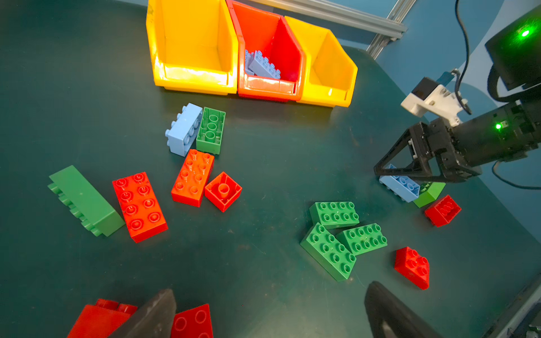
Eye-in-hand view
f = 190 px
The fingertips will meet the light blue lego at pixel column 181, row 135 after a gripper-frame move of 4.0 in left, 1.2 in up and 6.7 in forward.
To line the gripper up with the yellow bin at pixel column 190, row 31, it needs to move 5.5 in left.
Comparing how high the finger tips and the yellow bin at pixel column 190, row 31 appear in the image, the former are lower.
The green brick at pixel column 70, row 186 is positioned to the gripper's left.
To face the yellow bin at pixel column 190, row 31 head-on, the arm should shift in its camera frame up.
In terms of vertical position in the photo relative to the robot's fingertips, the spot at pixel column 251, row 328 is further down.
